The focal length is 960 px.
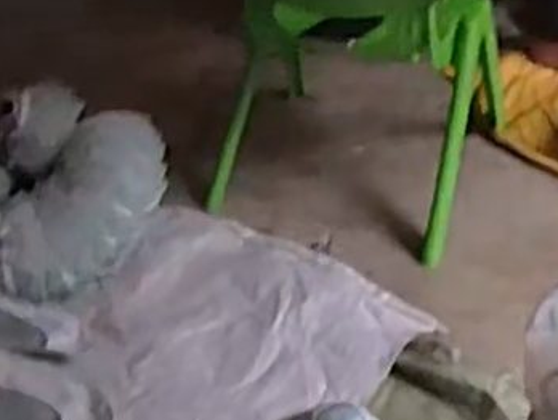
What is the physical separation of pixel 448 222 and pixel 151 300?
17.82 inches

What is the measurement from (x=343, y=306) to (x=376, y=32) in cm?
37.0

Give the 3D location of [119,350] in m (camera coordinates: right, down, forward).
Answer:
(-0.213, 0.188, 1.273)

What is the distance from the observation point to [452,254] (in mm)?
1437

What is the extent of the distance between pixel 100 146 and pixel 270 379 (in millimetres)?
440

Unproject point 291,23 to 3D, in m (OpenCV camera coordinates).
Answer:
(0.015, -0.261, 1.372)

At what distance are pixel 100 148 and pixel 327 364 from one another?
0.468 meters

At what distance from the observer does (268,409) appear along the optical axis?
1.207 meters

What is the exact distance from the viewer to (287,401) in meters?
1.213

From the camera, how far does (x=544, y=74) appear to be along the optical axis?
1787 mm

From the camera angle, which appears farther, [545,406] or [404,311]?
[404,311]

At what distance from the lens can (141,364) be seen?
1.262 m

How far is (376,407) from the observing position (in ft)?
3.953

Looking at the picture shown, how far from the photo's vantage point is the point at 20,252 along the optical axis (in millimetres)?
1306

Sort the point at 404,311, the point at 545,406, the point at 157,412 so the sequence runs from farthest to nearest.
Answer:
the point at 404,311 → the point at 157,412 → the point at 545,406

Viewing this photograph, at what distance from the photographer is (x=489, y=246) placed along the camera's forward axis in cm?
141.0

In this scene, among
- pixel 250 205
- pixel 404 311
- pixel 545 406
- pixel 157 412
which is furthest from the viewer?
pixel 250 205

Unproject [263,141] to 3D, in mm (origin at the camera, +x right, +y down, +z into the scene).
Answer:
(-26, -108, 1541)

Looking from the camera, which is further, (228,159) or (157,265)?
(228,159)

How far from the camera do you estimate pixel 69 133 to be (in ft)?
4.708

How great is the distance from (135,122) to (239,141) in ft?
0.562

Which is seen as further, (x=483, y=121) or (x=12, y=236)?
(x=483, y=121)

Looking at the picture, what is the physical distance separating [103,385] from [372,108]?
75.1 centimetres
